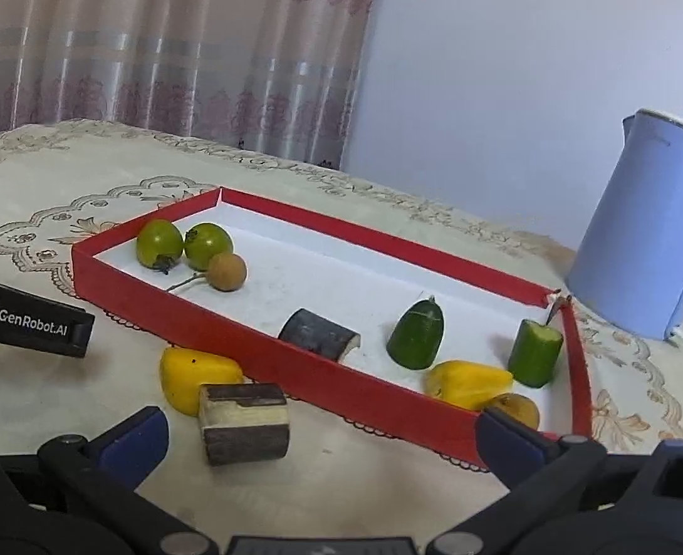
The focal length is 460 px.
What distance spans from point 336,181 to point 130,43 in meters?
0.650

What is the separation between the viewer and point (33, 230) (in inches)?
13.27

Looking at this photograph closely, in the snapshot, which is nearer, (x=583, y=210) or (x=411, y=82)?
(x=583, y=210)

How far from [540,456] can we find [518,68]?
1.253 meters

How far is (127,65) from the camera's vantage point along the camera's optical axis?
91.6cm

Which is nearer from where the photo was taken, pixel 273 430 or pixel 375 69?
pixel 273 430

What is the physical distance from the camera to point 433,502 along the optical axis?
19.1 cm

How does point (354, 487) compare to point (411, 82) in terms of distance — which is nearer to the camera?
point (354, 487)

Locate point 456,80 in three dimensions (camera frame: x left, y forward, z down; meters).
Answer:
(-0.327, 1.211, -0.556)

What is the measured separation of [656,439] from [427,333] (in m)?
0.192

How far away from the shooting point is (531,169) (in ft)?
3.808

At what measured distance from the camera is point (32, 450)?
0.156 m

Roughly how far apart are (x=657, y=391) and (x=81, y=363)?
423 mm

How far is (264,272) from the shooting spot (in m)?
0.353

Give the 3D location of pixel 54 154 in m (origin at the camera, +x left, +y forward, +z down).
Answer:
(0.398, 0.550, -0.177)

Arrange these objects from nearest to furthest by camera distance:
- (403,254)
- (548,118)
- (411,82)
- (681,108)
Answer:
(403,254) < (681,108) < (548,118) < (411,82)

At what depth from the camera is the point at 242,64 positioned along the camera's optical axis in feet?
3.664

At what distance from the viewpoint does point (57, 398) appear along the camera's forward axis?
18.8cm

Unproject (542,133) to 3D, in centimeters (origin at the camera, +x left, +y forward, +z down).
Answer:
(-53.3, 111.8, -38.3)

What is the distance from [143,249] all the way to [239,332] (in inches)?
5.15

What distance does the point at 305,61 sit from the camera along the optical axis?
127.7 centimetres

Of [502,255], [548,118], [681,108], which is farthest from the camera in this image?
[548,118]

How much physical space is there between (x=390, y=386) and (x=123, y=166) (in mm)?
491
